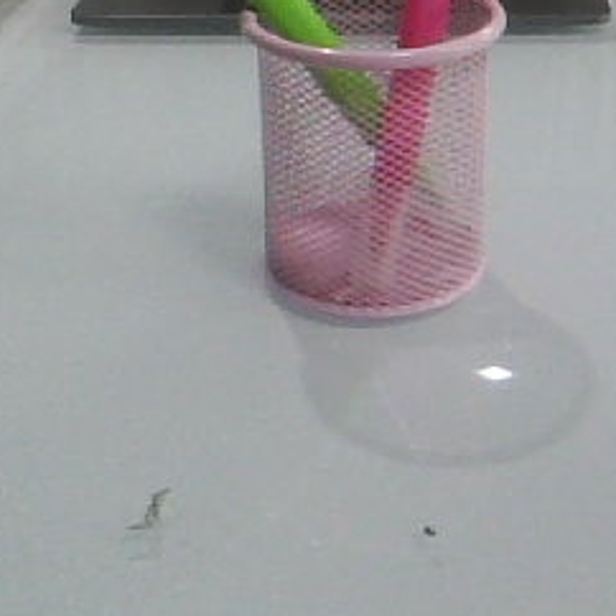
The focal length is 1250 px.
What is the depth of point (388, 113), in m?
0.40
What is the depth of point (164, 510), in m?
0.35
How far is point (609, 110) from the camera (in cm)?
60.2
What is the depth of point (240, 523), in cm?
34.4
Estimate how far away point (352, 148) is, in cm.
40.4
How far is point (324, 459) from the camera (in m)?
0.37
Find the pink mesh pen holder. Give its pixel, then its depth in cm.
(375, 164), 40.7 cm
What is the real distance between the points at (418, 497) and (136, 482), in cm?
8.1
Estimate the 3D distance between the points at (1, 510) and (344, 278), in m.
0.13
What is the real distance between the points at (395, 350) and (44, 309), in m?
0.13
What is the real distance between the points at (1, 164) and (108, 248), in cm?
9.8
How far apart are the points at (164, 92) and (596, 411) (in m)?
0.32
